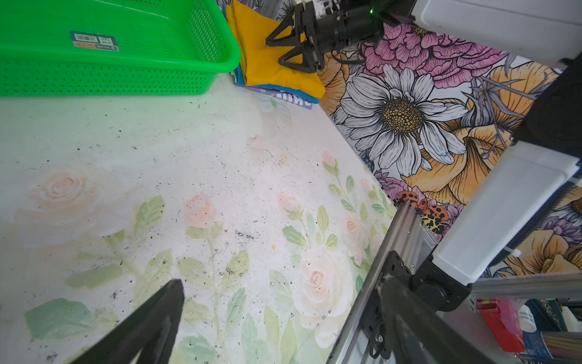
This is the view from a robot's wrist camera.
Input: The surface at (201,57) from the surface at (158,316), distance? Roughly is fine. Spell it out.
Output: Forty-five centimetres.
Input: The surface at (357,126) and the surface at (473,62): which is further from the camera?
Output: The surface at (357,126).
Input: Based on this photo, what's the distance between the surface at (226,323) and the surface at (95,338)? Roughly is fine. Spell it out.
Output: Thirteen centimetres.
